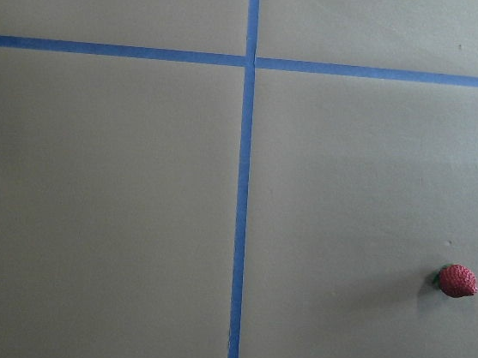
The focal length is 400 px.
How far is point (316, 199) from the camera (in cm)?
37.6
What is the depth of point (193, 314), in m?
0.367
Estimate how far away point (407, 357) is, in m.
0.386
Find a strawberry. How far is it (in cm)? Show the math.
Pixel: (456, 280)
Opposite edges: (453, 265), (457, 297)
Apparent size = sqrt((457 - 453)^2 + (297 - 265)^2) = 32 px
Actual size: about 2.9 cm
Depth = focal length * actual size / apparent size = 400 * 2.9 / 32 = 36.2 cm
